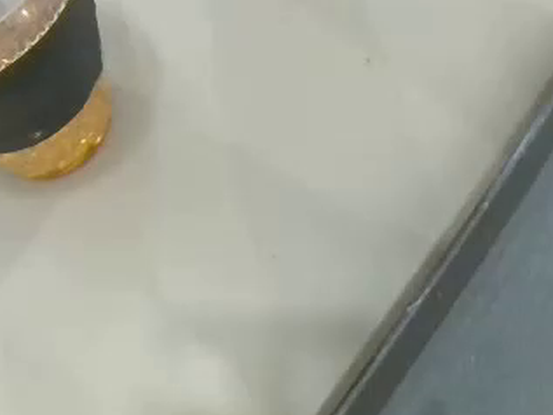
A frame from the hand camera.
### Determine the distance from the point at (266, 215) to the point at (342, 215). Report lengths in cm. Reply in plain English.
The point at (266, 215) and the point at (342, 215) sit about 3.1 cm from each other.

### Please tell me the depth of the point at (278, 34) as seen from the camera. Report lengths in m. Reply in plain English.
In this image, the depth of the point at (278, 34) is roughly 0.276 m.

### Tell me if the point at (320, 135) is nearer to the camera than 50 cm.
Yes.

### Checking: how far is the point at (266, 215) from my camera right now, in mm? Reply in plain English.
Looking through the camera, the point at (266, 215) is about 255 mm away.

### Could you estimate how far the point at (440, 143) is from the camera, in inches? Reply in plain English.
The depth of the point at (440, 143) is 10.5 in.

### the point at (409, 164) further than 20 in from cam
No.

